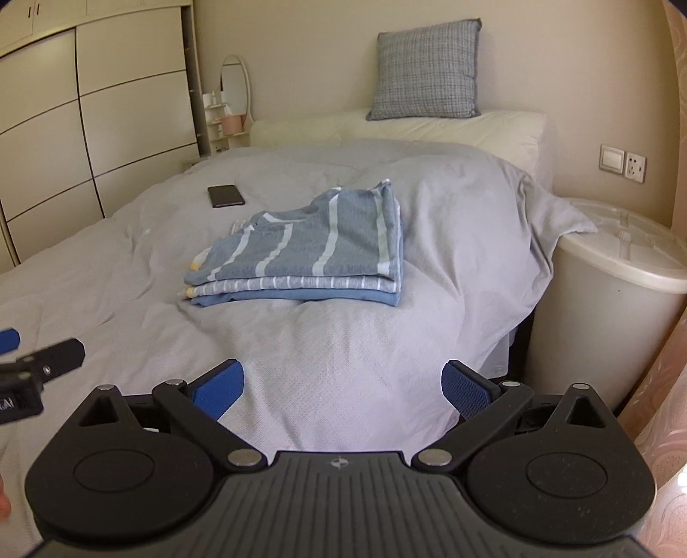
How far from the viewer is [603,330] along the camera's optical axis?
0.519m

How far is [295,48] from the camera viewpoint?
1.309 m

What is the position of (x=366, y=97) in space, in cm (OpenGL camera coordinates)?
(11.3, 83.0, -120.6)

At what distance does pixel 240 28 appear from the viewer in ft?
4.835

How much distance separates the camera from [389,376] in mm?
352

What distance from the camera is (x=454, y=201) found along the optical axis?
1.845 feet

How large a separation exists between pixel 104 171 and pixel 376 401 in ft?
7.844

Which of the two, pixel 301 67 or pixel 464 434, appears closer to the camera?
pixel 464 434

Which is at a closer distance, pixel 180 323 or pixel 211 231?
pixel 180 323

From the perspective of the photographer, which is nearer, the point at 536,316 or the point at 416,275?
the point at 416,275

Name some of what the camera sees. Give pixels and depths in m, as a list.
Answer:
- white lidded bin (601, 309): 0.507 m

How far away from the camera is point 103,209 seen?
178.2 cm

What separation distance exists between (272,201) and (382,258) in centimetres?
39.9

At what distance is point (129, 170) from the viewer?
1850mm

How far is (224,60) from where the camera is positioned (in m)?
1.720

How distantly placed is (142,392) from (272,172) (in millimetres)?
725

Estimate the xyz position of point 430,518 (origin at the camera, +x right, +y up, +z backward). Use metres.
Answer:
(0.014, -0.037, -0.041)

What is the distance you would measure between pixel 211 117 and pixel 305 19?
1162 millimetres
